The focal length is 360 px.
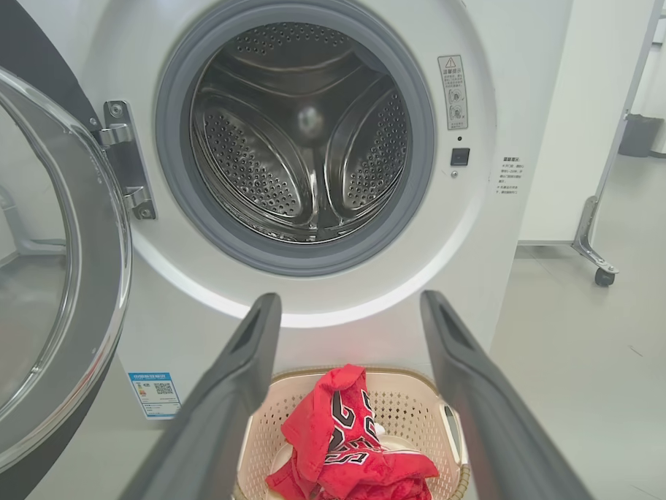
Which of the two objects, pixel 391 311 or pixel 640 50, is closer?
pixel 391 311

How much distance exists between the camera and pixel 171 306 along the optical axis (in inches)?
19.13

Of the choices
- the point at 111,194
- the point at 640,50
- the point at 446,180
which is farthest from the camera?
the point at 640,50

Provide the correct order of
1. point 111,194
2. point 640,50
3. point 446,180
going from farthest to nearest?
1. point 640,50
2. point 446,180
3. point 111,194

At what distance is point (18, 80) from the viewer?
23.1cm

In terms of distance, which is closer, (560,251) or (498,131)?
(498,131)

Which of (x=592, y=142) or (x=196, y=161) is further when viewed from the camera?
(x=592, y=142)

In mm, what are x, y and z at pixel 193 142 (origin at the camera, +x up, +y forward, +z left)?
(128, 437, 166)

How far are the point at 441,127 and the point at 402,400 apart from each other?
1.308 ft

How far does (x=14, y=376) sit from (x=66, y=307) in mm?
65

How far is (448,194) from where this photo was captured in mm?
431

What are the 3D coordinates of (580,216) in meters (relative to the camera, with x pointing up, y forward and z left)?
(0.104, 1.089, -0.776)

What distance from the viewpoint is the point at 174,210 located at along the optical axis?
1.443 ft

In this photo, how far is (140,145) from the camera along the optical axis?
1.321 feet

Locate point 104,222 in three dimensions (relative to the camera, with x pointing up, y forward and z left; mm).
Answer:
(23, 303, 190)

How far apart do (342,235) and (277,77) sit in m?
0.207

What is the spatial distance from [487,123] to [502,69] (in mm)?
53

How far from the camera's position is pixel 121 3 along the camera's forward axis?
0.337 metres

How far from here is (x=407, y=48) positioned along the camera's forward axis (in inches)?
14.45

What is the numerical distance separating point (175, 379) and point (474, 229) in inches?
19.08

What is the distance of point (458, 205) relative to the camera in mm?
433

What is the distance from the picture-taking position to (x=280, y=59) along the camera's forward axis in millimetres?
428

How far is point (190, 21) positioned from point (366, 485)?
1.808ft
